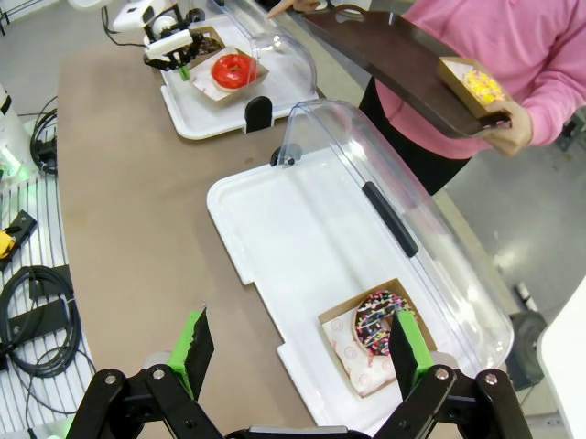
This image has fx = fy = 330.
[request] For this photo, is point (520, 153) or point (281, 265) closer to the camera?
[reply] point (281, 265)
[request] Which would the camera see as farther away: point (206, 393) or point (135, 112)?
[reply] point (135, 112)
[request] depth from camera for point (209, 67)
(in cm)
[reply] 63.3 cm
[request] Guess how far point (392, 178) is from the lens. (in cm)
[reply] 38.0 cm
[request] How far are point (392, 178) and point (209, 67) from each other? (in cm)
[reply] 48.2 cm
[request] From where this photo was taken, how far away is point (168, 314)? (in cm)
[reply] 44.0 cm
